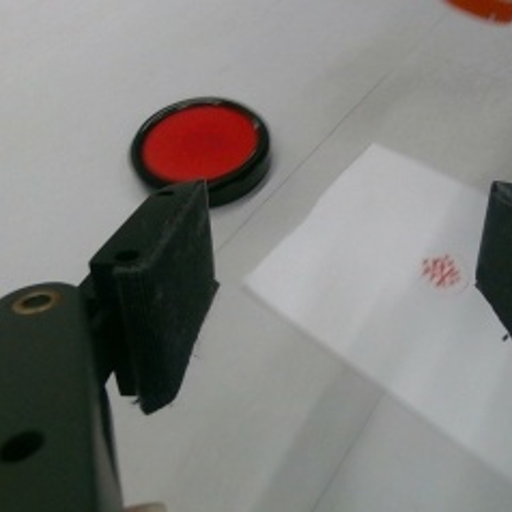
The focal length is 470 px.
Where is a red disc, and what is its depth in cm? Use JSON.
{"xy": [201, 143], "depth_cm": 23.0}
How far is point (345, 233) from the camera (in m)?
0.212
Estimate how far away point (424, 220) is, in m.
0.216
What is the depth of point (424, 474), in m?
0.154
